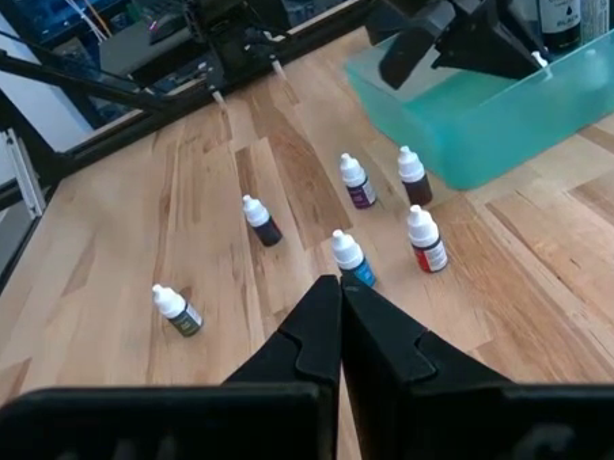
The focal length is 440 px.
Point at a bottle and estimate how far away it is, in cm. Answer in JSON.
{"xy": [261, 221], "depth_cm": 35.8}
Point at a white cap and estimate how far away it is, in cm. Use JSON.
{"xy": [349, 257], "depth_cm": 27.7}
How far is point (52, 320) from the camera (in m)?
0.426
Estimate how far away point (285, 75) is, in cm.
68.2
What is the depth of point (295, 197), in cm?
41.5
